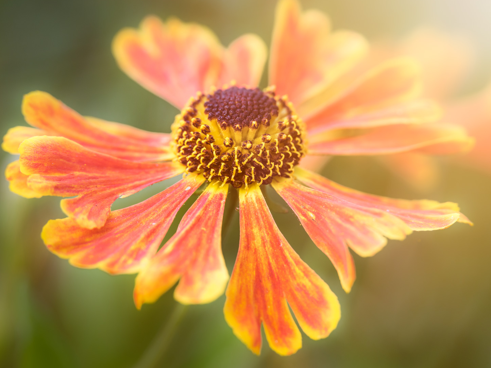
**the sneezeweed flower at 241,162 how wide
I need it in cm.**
Approximately 5.5 centimeters.

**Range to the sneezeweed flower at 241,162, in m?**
About 0.073 meters.

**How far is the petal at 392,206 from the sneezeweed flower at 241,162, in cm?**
1.9 centimeters

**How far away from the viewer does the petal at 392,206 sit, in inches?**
That's 2.9 inches.

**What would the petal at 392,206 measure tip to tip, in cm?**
Around 2.1 centimeters, longest side.

